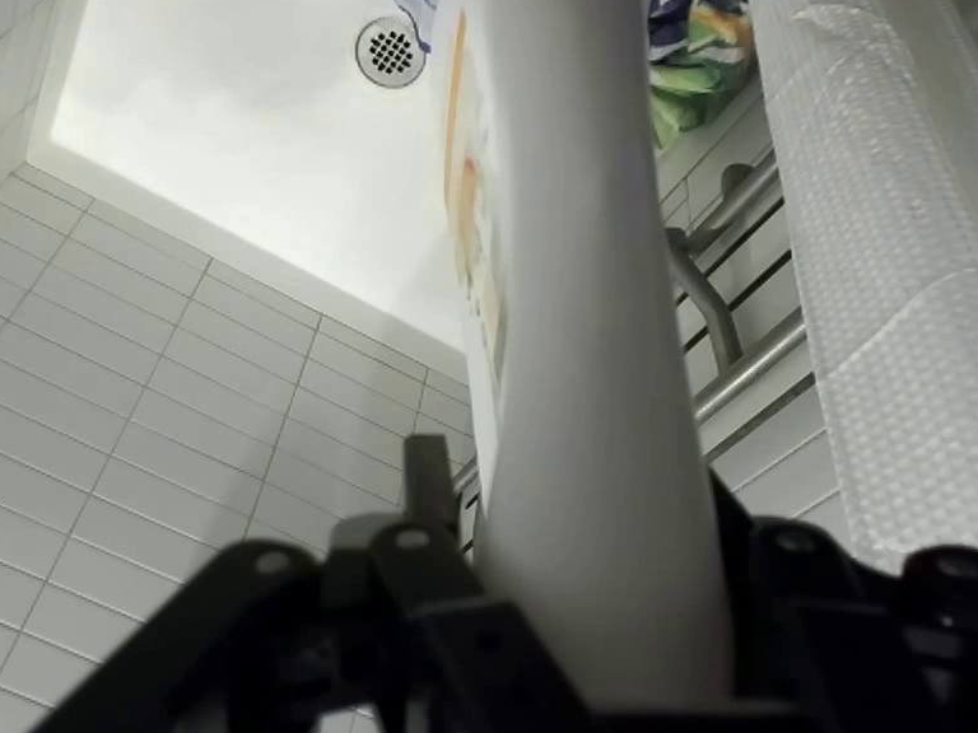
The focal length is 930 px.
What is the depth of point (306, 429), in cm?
164.8
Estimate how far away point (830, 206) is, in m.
0.622
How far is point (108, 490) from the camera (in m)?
1.379
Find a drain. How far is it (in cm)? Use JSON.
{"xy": [385, 48], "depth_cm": 155.1}
